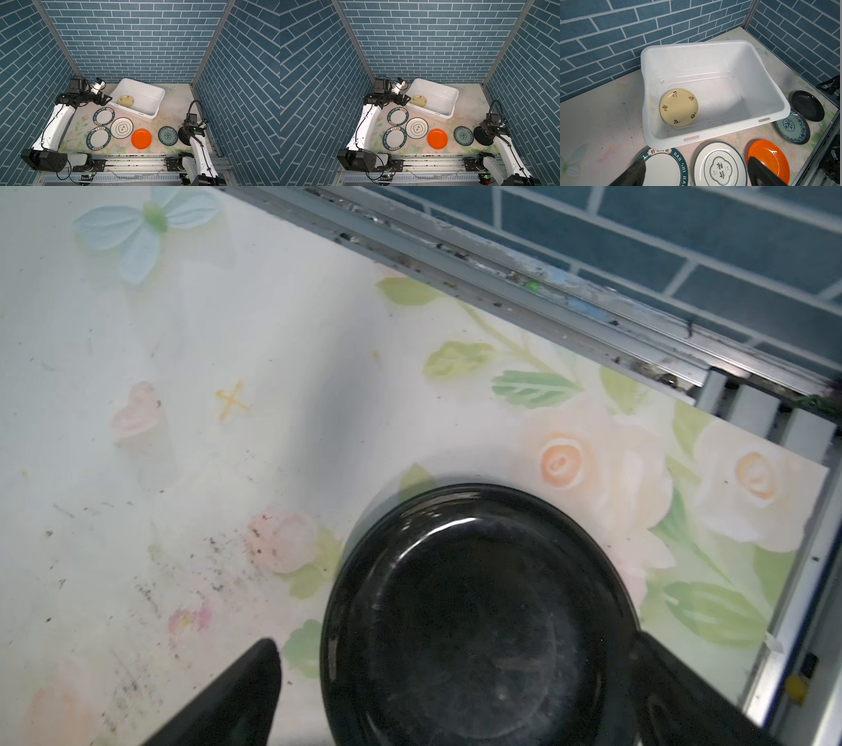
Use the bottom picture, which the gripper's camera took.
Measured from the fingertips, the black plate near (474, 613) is 9.3 centimeters away.
